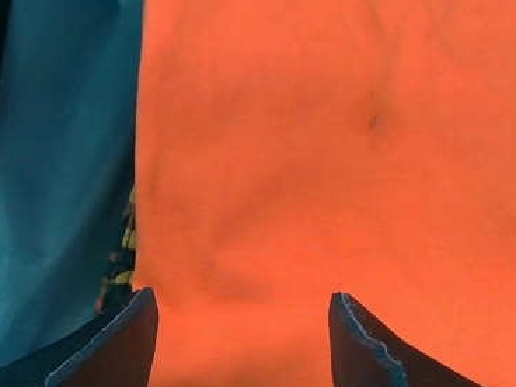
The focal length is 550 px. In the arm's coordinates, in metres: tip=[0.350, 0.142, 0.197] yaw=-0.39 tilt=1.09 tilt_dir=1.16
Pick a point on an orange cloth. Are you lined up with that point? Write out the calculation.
Orange cloth: at (404, 167)
Going straight down, the gripper lands at: (239, 322)
Error right in the image ≈ 0.069 m
Error up in the image ≈ 0.066 m
Image right, in the arm's axes = (cos(yaw), sin(yaw)) = (cos(-0.39), sin(-0.39)) = (0.925, -0.380)
Image up, in the arm's axes = (-sin(yaw), cos(yaw)) = (0.380, 0.925)
Move = error right × image right + error up × image up = 0.069 × (0.925, -0.380) + 0.066 × (0.380, 0.925) = (0.089, 0.035) m
New position = tip + move = (0.350, 0.142) + (0.089, 0.035) = (0.439, 0.177) m
Distance to move = √(0.089² + 0.035²) = 0.096 m
Lined up (within 0.02 m)? 0.096 ≥ 0.02, so no
